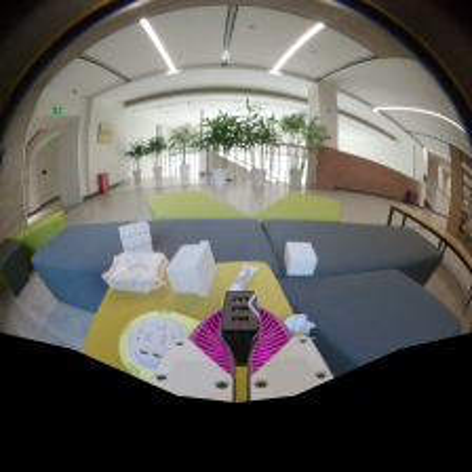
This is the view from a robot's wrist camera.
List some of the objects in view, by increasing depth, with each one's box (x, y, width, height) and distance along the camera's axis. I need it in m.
round power strip: [118, 312, 80, 67], 0.202 m
crumpled white tissue: [284, 314, 32, 21], 0.281 m
wooden table: [82, 261, 211, 141], 0.310 m
white box: [166, 240, 51, 57], 0.344 m
crumpled white tissue: [101, 253, 68, 40], 0.371 m
small white packet: [230, 266, 27, 25], 0.416 m
white box: [284, 242, 34, 34], 0.499 m
lime green bench: [148, 190, 103, 29], 1.173 m
lime green bench: [255, 194, 86, 29], 1.223 m
green potted plant: [200, 112, 40, 76], 3.367 m
green potted plant: [280, 112, 49, 78], 3.627 m
red fire extinguisher box: [97, 173, 13, 21], 3.810 m
green potted plant: [124, 139, 24, 44], 4.845 m
green potted plant: [148, 137, 18, 44], 4.937 m
green potted plant: [169, 124, 29, 55], 5.073 m

